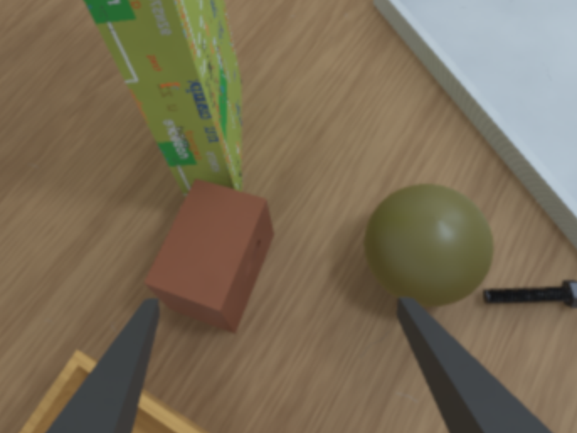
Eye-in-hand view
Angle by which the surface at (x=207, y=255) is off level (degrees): 0°
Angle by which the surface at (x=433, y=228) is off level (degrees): 10°
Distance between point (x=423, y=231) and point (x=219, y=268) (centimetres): 9 centimeters
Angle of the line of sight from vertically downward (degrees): 26°
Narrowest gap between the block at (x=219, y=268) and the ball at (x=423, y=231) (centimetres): 5 centimeters
